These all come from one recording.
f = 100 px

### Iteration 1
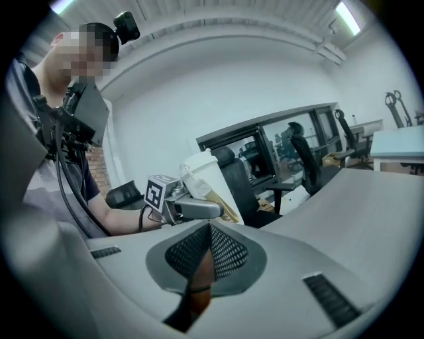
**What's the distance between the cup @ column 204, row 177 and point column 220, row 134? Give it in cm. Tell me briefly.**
About 112 cm.


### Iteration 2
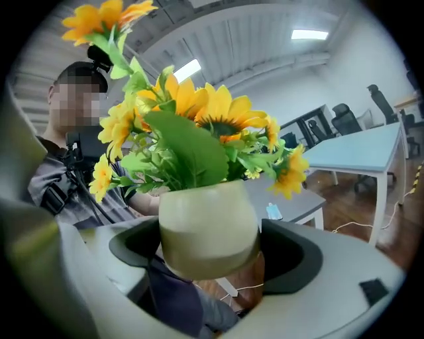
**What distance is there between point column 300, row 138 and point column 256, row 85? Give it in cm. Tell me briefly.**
Roughly 180 cm in a straight line.

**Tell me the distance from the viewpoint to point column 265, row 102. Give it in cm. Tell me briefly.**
It's 196 cm away.

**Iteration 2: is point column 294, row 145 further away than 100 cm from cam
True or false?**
true


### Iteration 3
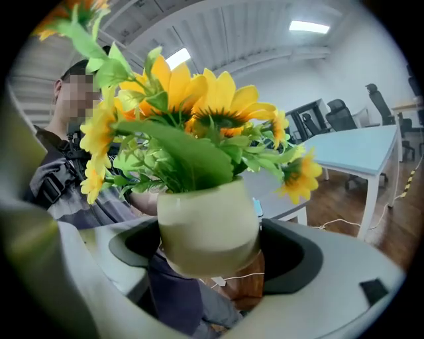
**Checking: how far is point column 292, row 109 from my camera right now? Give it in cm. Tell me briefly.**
Approximately 176 cm.

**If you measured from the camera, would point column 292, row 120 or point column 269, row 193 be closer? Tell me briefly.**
Should be point column 269, row 193.

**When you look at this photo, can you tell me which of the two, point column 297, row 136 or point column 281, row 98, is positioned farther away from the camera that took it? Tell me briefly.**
That would be point column 297, row 136.


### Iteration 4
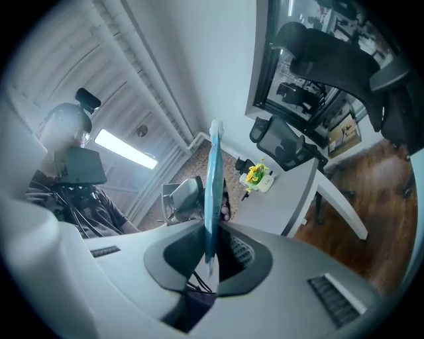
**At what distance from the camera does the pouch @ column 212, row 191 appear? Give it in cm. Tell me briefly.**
Somewhere near 9 cm.

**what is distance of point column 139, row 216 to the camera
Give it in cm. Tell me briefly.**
The depth is 233 cm.

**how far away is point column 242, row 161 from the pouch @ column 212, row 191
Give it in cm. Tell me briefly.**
They're about 164 cm apart.

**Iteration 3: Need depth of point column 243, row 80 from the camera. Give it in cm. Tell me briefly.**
186 cm from the camera.

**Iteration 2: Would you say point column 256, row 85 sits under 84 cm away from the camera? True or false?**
false

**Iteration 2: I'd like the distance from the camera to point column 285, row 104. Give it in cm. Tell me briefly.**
Around 183 cm.

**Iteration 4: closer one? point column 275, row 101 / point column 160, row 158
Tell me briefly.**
Point column 275, row 101 is nearer.

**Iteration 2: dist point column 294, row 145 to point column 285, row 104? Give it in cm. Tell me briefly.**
It comes to 104 cm.

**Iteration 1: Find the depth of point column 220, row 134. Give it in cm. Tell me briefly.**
It's 120 cm away.

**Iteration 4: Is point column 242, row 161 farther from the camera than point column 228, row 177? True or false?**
false

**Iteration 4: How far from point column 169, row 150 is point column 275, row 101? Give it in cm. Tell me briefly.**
Somewhere around 264 cm.

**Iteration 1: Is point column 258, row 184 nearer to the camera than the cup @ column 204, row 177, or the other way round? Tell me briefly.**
That's the cup @ column 204, row 177.

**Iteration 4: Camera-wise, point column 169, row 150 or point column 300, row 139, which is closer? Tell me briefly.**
That's point column 300, row 139.

